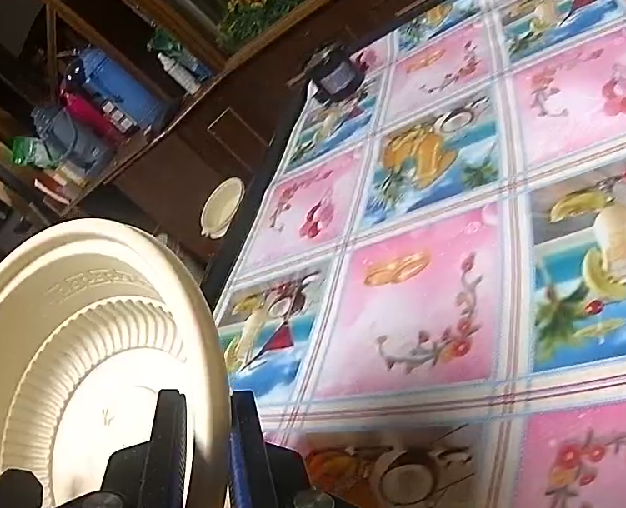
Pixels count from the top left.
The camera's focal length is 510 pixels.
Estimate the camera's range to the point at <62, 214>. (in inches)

79.0

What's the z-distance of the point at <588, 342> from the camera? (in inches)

8.6

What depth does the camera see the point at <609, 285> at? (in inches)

9.0

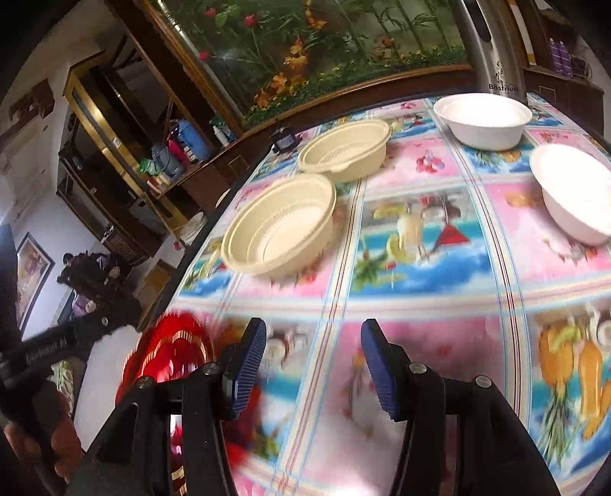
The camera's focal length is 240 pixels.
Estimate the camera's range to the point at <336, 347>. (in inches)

6.7

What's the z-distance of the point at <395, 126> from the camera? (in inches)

14.8

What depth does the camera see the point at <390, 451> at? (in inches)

4.1

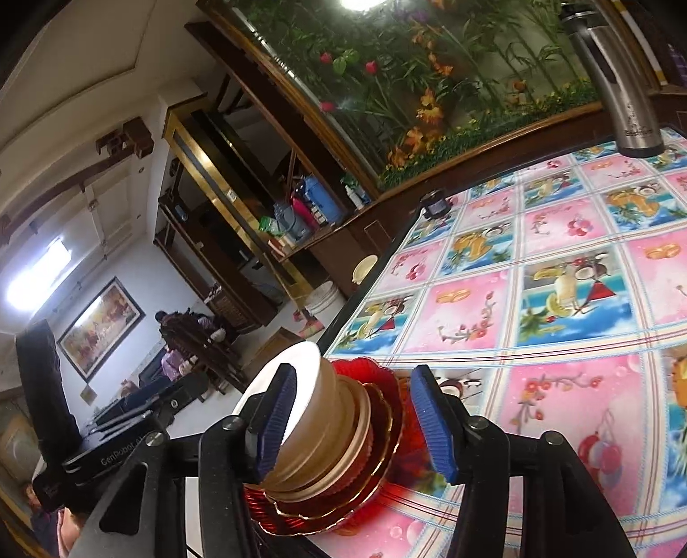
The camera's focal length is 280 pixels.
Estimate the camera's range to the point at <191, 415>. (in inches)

112.9

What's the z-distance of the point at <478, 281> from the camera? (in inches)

13.1

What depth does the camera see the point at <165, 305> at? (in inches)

166.9

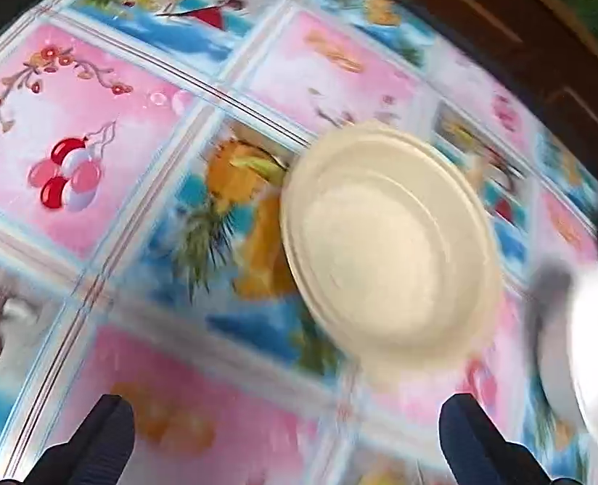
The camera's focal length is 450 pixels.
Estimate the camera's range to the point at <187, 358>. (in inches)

8.1

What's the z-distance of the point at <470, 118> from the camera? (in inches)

15.4

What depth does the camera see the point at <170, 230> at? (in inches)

8.9

